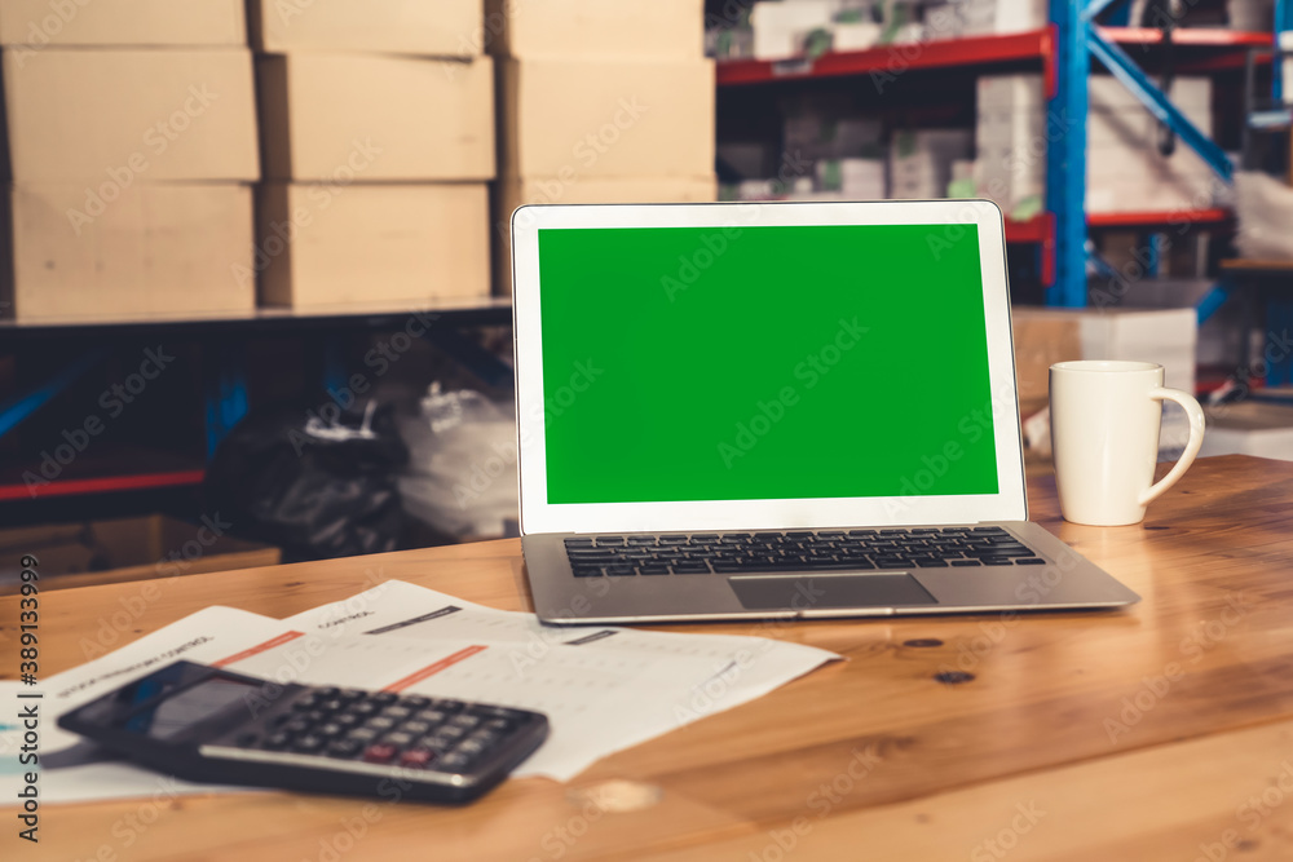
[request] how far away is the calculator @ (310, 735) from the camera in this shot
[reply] Close to 0.901 metres.
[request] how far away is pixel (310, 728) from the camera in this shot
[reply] Close to 0.906 metres.
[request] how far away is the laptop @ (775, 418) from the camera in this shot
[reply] Close to 1.159 metres.
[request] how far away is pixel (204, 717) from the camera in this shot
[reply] Close to 0.916 metres.
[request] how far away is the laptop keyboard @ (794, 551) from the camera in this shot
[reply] Close to 1.101 metres.
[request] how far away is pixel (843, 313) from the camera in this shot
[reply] Close to 1.167 metres.
